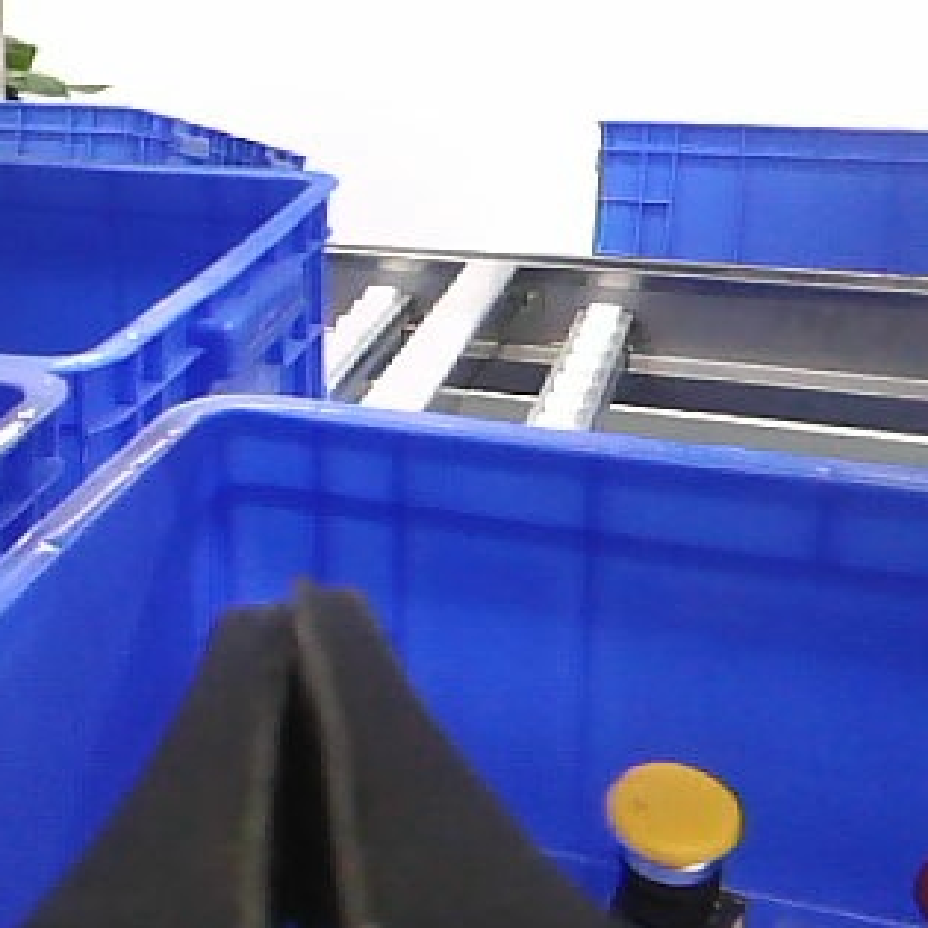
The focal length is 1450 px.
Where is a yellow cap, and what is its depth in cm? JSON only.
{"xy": [676, 814], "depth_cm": 42.1}
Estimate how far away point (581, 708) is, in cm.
49.1
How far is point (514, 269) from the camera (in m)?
1.154
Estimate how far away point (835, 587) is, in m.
0.447
